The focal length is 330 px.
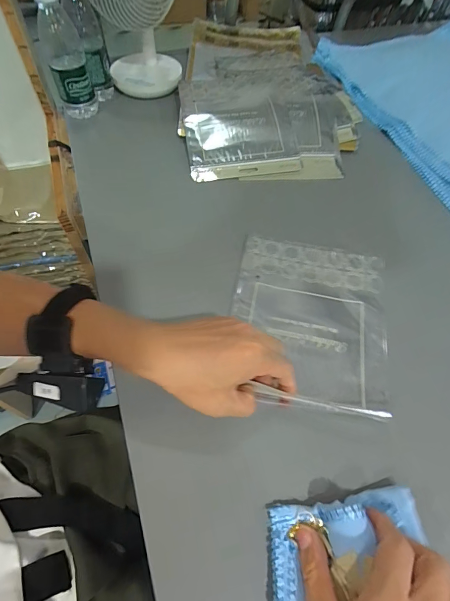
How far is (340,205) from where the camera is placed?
0.578 m

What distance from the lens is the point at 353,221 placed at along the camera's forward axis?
0.594 metres

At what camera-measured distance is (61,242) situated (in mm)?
676

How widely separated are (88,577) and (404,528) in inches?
11.33

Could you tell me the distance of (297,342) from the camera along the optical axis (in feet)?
1.229

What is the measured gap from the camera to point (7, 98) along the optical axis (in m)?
0.581

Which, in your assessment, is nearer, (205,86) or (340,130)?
(340,130)

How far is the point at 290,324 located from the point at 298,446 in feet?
0.429

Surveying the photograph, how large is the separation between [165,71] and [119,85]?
0.322ft

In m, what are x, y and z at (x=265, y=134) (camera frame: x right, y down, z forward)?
(0.067, -0.275, 0.550)

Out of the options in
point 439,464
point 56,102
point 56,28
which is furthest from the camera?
point 56,102

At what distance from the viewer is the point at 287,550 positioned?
263mm

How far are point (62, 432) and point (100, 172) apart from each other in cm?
48.3

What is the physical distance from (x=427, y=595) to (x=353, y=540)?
5.0 centimetres

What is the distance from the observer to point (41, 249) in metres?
0.676

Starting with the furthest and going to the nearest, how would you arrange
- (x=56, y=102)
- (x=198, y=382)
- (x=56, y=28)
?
(x=56, y=102), (x=56, y=28), (x=198, y=382)

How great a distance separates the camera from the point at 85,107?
22.33 inches

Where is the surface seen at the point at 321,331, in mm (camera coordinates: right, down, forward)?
(112, 35, 383)

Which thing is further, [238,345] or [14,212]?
[14,212]

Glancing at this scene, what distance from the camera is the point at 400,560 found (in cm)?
22.0

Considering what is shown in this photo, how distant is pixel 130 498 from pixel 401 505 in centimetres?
30.6

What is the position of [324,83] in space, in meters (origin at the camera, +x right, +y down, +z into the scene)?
(0.191, -0.415, 0.634)
